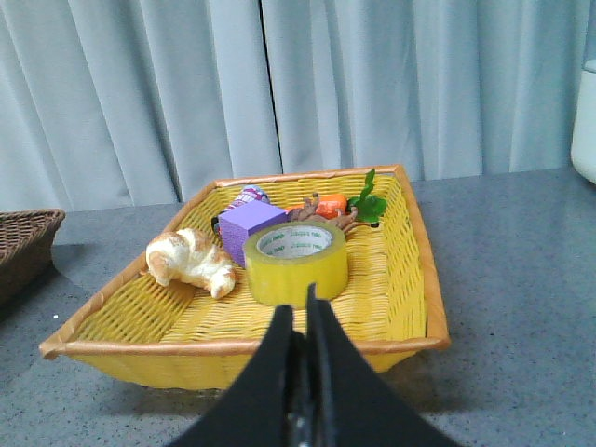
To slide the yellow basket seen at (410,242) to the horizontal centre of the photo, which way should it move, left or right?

Left

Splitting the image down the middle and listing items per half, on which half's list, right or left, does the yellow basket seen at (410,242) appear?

Right

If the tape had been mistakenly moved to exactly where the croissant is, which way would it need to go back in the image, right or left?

Right

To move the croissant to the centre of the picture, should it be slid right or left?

Right

